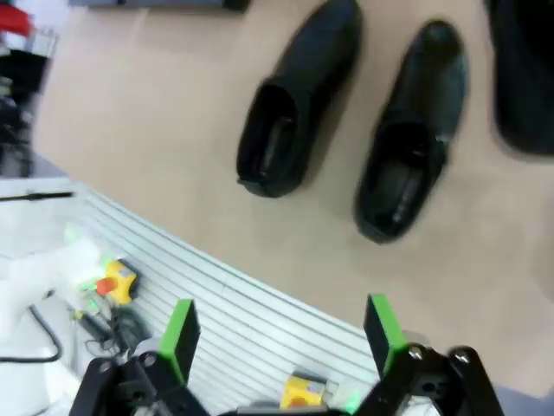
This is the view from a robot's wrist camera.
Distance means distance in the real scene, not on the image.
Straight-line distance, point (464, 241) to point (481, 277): 0.054 m.
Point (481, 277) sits 0.330 m from the camera.
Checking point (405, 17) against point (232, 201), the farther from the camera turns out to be point (232, 201).
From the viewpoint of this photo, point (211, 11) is 0.415 m away.
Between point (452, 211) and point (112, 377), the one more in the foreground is point (112, 377).
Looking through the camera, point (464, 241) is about 0.335 m away.
